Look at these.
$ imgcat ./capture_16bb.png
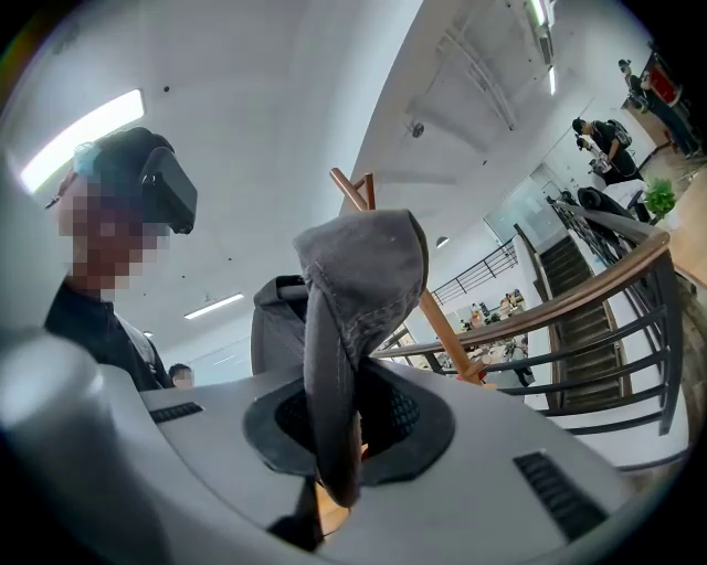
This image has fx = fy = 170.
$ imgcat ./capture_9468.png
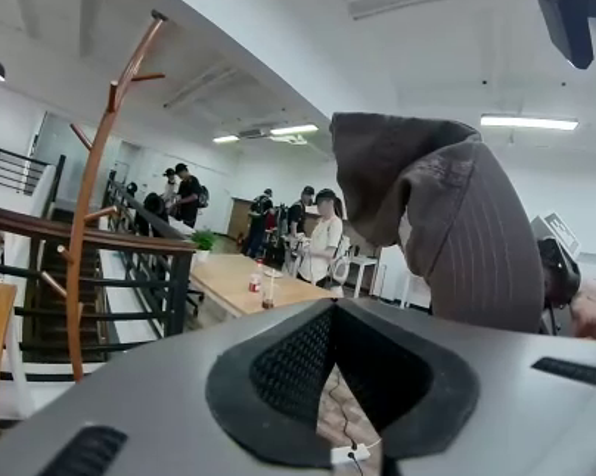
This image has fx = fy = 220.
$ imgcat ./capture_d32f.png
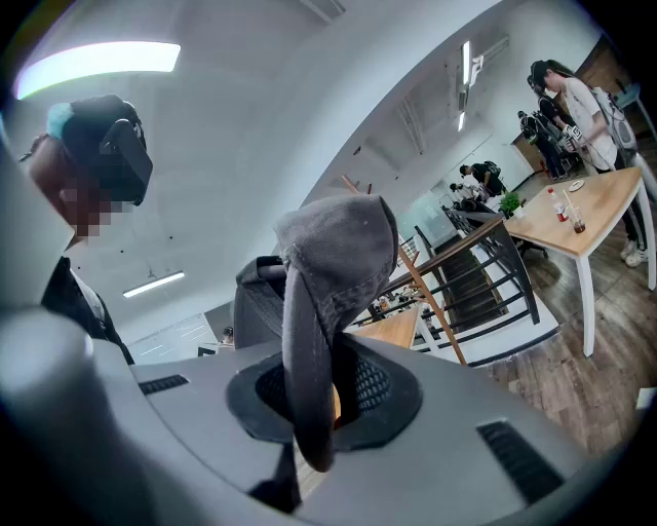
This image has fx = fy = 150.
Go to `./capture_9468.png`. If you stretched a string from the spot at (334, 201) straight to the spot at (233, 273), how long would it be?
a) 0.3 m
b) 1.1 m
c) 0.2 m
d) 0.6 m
b)
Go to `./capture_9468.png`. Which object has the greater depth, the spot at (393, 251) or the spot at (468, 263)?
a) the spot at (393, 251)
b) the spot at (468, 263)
a)
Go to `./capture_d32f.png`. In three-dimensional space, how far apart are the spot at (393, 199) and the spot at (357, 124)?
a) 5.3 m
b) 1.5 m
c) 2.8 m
c)
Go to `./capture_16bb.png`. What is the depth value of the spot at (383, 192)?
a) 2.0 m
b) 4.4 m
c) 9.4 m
a)
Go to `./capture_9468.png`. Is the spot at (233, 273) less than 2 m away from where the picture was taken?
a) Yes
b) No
a)
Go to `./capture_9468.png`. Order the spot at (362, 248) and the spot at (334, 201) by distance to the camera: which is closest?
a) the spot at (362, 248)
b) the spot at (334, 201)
b)
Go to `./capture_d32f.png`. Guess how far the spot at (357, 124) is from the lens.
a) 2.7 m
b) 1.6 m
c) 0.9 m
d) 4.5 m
c)
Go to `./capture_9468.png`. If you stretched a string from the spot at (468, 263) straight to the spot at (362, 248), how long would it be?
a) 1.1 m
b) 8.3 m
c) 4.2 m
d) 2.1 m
c)
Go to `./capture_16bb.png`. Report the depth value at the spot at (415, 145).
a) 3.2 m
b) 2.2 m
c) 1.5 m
c)
